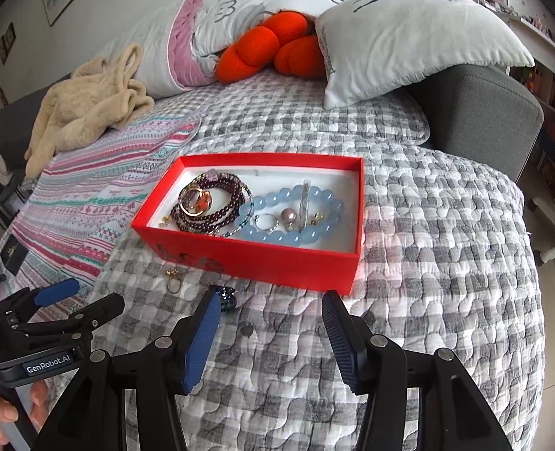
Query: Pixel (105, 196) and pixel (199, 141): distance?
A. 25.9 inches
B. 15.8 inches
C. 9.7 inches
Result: C
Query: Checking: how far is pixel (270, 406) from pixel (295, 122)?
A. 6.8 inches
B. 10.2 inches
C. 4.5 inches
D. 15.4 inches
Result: D
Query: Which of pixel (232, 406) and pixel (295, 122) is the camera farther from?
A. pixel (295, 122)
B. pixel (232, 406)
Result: A
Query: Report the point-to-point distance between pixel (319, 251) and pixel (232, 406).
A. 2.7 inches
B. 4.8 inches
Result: B
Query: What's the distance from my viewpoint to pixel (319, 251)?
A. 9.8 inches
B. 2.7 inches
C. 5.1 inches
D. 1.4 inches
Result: C
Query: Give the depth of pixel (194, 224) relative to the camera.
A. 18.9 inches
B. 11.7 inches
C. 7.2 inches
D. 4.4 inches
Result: C
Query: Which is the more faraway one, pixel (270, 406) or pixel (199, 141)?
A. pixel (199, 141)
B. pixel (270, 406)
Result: A
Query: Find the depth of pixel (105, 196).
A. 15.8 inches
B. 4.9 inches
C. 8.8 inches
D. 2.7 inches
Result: A
